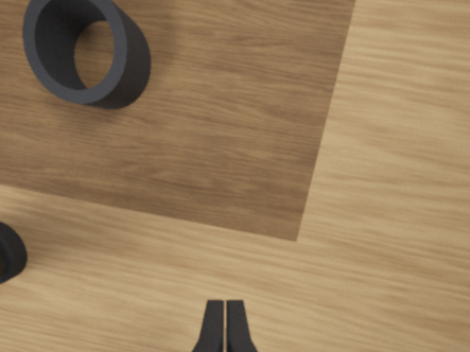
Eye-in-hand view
The roll of tape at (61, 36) is positioned to the gripper's left.
To point right at point (75, 17), I need to shift 14.6 cm to the left and 21.3 cm up.
The depth of the roll of tape is 24.0 cm.
For the fingertips to be even with point (75, 17), the arm must advance 15.9 cm.
For the fingers to point right at the roll of tape, the wrist-cam view says move up.
The left/right displacement of point (151, 257) relative to the tool tip is 9.8 cm to the left.
